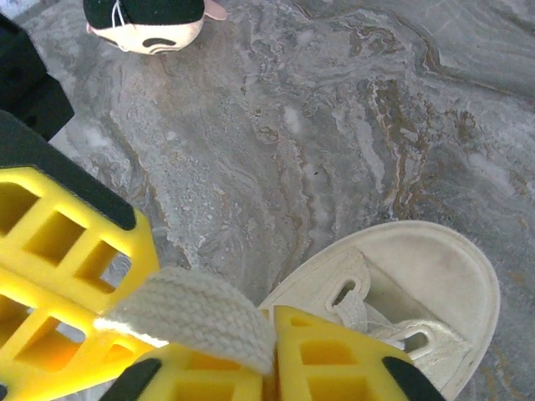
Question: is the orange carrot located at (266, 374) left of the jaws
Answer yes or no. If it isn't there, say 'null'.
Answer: null

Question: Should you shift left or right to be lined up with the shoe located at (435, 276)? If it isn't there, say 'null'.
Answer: right

